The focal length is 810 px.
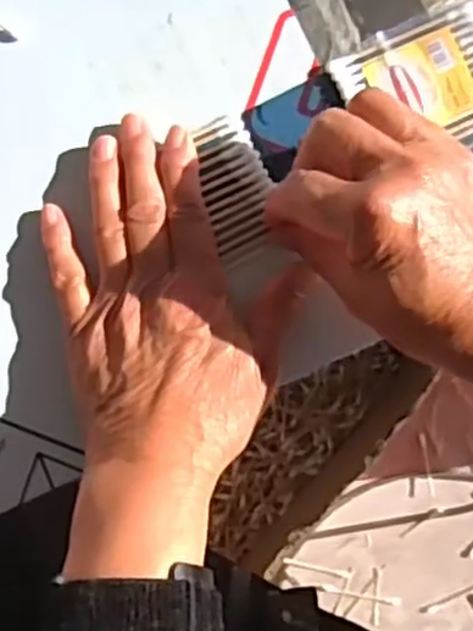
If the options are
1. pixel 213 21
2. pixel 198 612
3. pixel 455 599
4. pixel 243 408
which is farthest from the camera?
pixel 455 599

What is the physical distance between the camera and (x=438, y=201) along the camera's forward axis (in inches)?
12.18

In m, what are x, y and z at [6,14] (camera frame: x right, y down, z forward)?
(-0.115, -0.151, 0.391)

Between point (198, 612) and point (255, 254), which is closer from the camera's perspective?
point (198, 612)

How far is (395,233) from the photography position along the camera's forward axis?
0.992 feet

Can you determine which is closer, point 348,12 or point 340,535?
point 348,12

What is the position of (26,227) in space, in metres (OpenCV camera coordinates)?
(-0.103, -0.043, 0.388)

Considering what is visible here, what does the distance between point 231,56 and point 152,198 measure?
83 millimetres

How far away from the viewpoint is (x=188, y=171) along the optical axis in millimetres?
372

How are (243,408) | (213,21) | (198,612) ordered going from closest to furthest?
(198,612), (243,408), (213,21)

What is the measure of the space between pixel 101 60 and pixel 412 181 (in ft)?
0.572

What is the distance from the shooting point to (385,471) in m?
0.829

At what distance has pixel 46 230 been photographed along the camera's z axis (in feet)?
1.237

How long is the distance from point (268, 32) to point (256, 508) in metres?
0.534

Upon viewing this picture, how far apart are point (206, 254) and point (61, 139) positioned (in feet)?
0.311

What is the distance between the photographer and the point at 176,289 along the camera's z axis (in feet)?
1.179

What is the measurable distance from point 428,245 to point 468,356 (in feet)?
0.150

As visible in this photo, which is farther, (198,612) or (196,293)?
(196,293)

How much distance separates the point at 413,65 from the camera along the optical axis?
0.378 meters

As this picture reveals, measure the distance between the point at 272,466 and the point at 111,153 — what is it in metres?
0.500

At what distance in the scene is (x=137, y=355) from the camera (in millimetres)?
352

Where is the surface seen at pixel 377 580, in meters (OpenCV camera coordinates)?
(0.139, 0.263, 0.824)

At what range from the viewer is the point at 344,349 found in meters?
0.391
